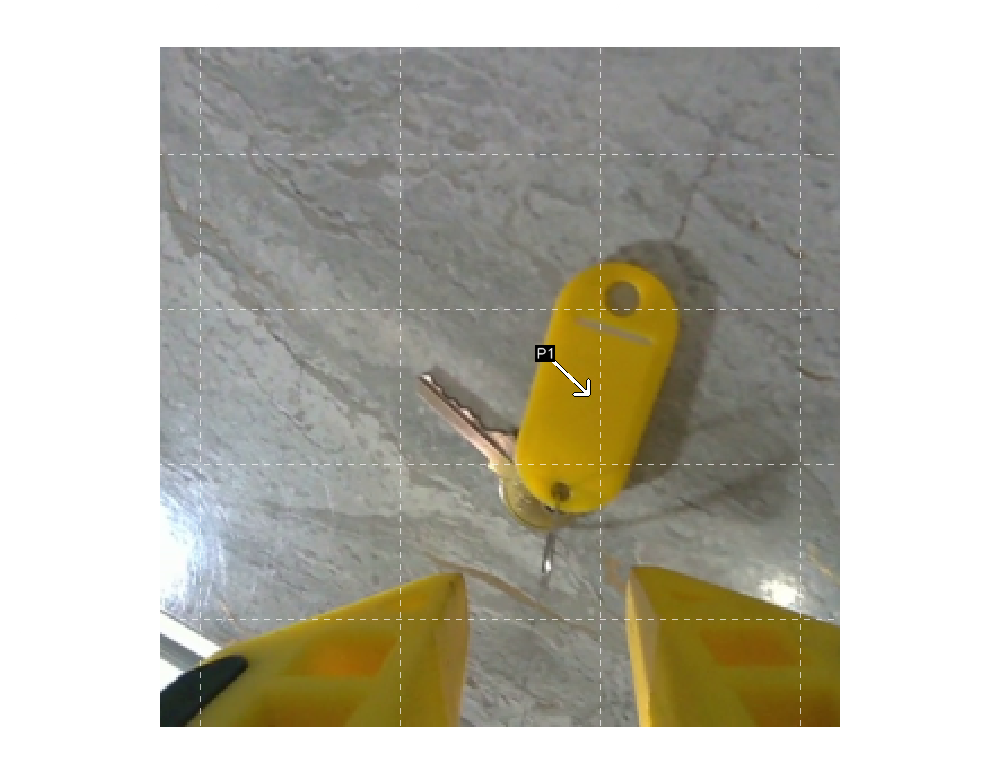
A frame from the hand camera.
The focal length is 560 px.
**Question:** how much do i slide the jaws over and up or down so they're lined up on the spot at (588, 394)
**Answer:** Right: 0.7 cm, up: 3.0 cm.

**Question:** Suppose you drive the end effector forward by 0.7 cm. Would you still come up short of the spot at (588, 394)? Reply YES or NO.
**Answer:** YES.

